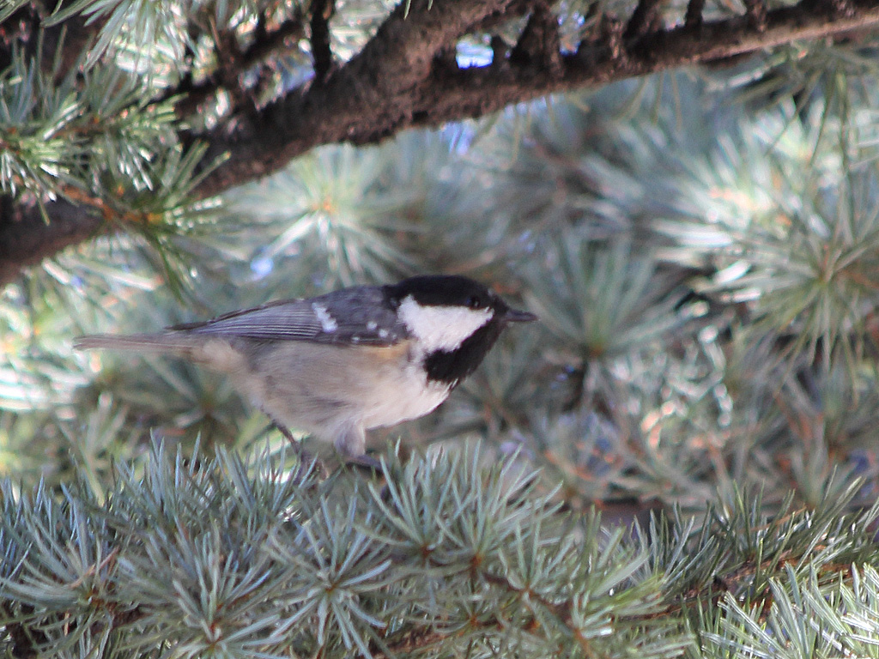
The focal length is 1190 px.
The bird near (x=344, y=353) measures forty millimetres across.
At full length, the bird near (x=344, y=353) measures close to one hundred six millimetres.
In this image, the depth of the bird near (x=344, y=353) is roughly two hundred seventy-seven millimetres.
